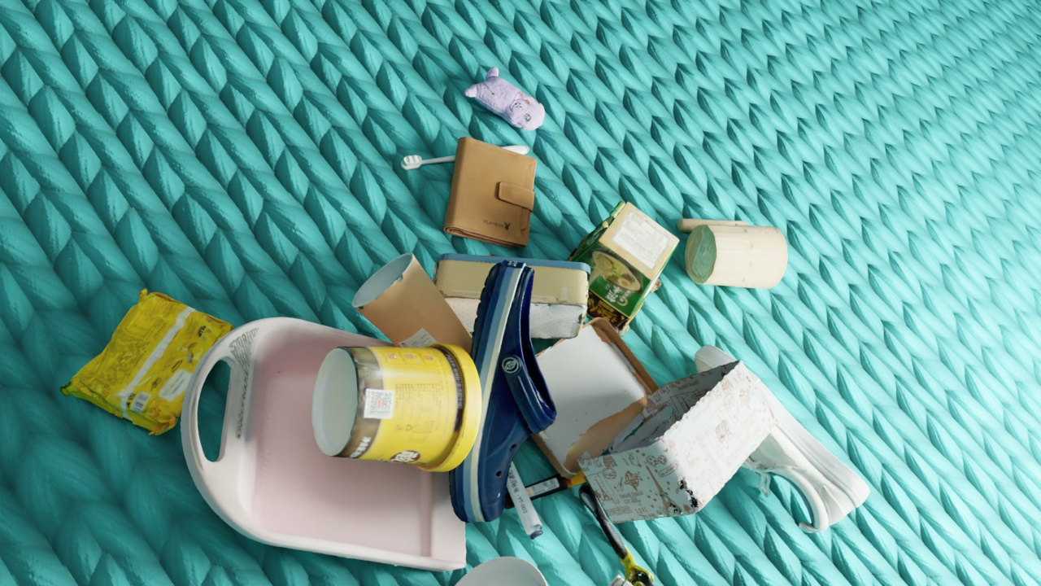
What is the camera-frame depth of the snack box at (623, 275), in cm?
90.0
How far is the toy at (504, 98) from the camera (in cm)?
101.5
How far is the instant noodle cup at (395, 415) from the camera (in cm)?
66.3
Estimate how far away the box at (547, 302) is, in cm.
82.1
